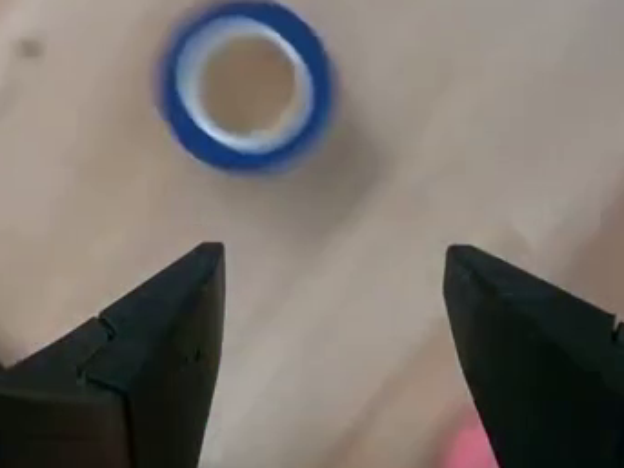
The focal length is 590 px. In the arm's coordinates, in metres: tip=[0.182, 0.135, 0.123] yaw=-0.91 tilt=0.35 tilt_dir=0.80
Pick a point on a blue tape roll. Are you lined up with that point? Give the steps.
Blue tape roll: at (241, 17)
Where the gripper would land: (327, 226)
Offset right in the picture ≈ -0.030 m
Offset up in the picture ≈ 0.074 m
Picture right, in the arm's axes = (cos(yaw), sin(yaw)) = (cos(-0.91), sin(-0.91)) = (0.614, -0.790)
Picture up, in the arm's axes = (-sin(yaw), cos(yaw)) = (0.790, 0.614)
Move = offset right * picture right + offset up * picture up = -0.030 * (0.614, -0.790) + 0.074 * (0.790, 0.614) = (0.040, 0.069) m
Target = tip + move = (0.182, 0.135) + (0.040, 0.069) = (0.222, 0.204) m
Distance to move = sqrt(0.040^2 + 0.069^2) = 0.080 m
Lined up (within 0.02 m)? 0.080 >= 0.02, so no
